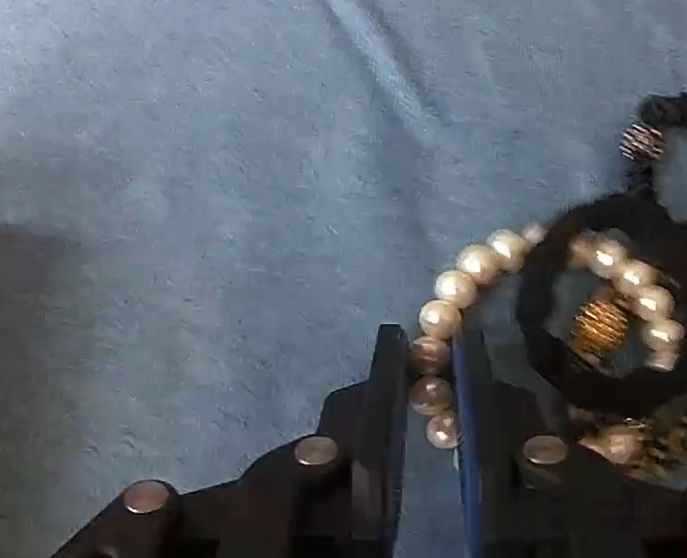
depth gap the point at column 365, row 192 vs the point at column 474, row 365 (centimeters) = 4.1
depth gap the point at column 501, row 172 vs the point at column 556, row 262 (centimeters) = 2.3
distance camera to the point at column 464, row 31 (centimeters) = 16.8
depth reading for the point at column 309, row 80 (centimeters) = 15.8
